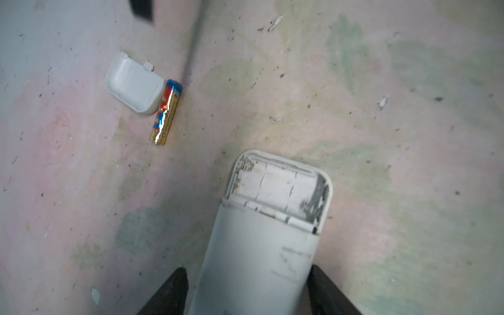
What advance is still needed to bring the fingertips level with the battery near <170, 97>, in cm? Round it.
7 cm

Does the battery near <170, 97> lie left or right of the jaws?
left

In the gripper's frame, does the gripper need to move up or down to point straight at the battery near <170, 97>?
up

